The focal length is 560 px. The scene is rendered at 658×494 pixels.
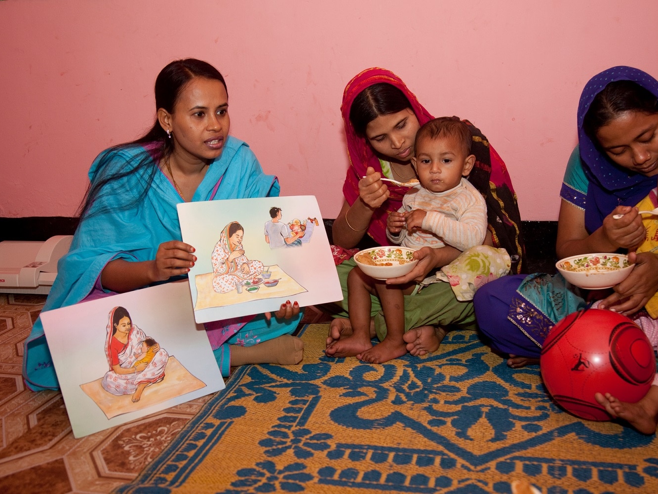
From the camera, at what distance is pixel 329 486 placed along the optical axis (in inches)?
58.1

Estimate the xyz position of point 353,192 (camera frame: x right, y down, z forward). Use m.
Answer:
(0.11, -0.25, 2.59)

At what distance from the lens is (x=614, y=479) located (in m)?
1.43

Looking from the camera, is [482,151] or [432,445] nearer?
[432,445]

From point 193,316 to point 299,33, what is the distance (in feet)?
5.99

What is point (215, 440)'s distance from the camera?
5.63ft

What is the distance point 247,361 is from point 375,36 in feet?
6.10

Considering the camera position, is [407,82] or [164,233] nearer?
[164,233]

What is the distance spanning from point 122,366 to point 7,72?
2.69 m

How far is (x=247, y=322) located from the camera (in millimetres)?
2200

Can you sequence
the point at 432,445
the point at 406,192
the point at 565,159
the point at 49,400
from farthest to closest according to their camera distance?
1. the point at 565,159
2. the point at 406,192
3. the point at 49,400
4. the point at 432,445

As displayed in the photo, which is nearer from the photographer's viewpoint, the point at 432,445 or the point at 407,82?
the point at 432,445

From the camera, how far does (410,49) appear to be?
3.00 metres

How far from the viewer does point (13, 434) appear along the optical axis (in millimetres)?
1849

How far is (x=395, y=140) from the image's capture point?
7.30 feet

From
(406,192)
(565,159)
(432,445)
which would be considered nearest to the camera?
(432,445)

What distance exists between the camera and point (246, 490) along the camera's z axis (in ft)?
4.83

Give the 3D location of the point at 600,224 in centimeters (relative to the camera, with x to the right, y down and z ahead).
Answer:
(102, -9, 211)

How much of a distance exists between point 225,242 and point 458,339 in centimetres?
109

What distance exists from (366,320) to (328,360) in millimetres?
230

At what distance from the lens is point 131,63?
341 cm

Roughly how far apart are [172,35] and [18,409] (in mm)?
2224

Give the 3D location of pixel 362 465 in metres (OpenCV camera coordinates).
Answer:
(0.09, 0.60, 1.56)
